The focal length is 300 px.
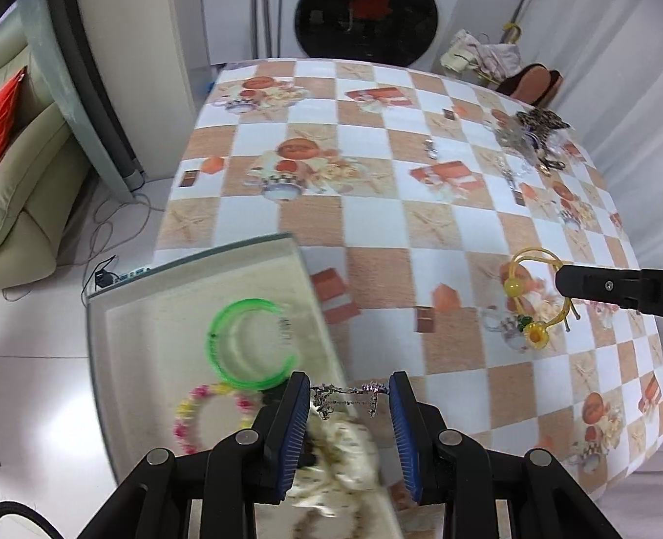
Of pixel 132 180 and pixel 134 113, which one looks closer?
pixel 134 113

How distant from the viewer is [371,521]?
0.185 meters

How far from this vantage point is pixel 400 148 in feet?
1.214

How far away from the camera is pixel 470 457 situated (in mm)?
61

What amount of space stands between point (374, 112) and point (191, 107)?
2.250ft

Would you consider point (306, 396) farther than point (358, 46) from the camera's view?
No

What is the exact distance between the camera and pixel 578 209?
38.2cm

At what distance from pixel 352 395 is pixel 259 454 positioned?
6.1 centimetres

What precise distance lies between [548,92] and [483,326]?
91.6cm

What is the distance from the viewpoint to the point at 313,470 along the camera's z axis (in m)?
0.173

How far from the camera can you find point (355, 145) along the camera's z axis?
0.363 m

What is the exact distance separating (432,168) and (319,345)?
26.6cm

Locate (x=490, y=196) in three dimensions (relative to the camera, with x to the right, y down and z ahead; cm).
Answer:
(20.9, -10.3, 35.5)

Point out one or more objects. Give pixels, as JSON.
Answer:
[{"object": "silver chain", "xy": [347, 397]}]

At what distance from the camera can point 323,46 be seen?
842 mm

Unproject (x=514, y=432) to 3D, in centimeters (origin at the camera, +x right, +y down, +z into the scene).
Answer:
(18.4, 16.0, 23.0)

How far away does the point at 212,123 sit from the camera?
14.28 inches

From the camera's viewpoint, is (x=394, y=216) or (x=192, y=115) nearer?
(x=394, y=216)
